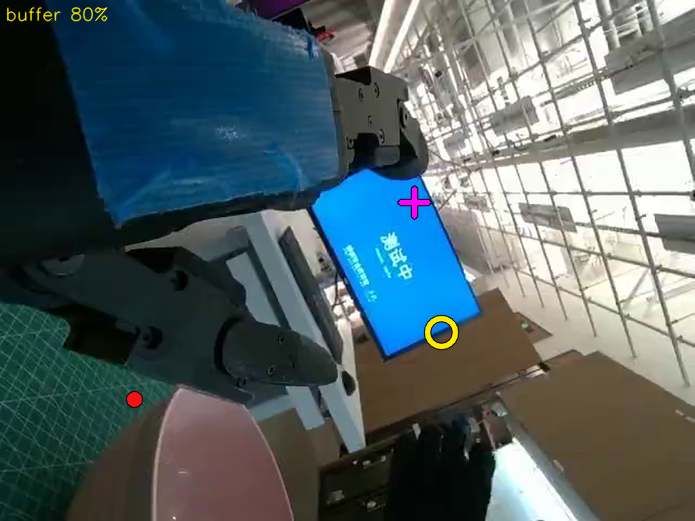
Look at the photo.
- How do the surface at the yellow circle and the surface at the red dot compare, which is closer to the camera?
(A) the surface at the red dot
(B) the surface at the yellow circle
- A
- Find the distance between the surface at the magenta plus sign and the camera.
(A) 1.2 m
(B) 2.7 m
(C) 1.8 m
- A
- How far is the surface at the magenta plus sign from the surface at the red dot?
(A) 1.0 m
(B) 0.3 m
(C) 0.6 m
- A
